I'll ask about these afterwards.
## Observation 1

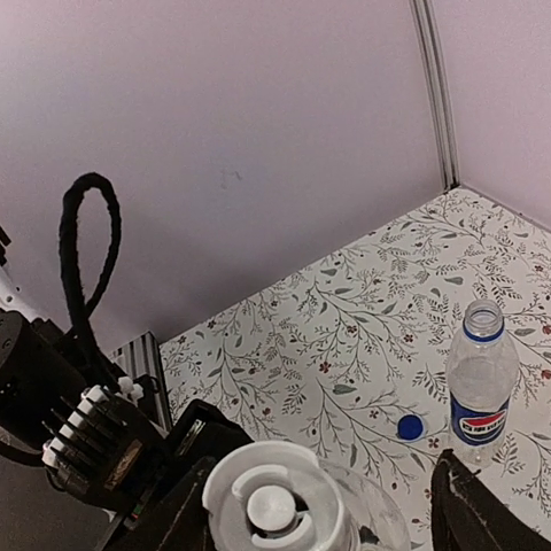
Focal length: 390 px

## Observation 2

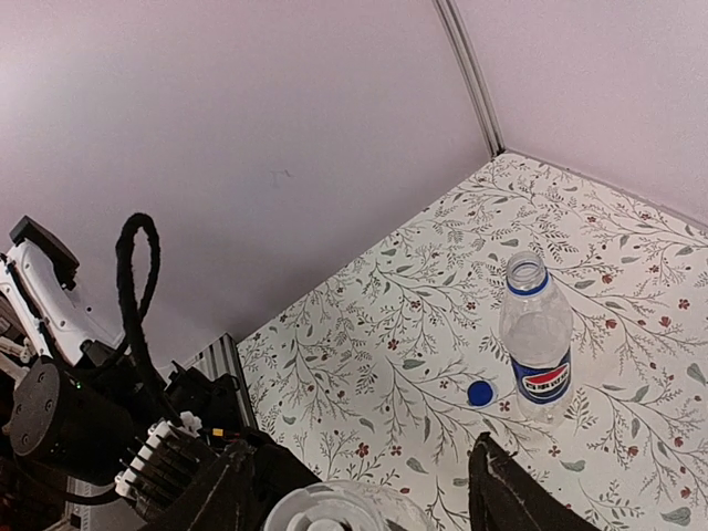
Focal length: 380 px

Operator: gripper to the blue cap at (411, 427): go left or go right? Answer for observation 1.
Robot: right
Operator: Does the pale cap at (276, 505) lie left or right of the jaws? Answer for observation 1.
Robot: left
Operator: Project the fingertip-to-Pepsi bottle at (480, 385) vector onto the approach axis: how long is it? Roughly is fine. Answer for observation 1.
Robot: approximately 150 mm
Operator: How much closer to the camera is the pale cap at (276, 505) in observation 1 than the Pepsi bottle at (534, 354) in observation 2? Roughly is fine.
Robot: 193 mm
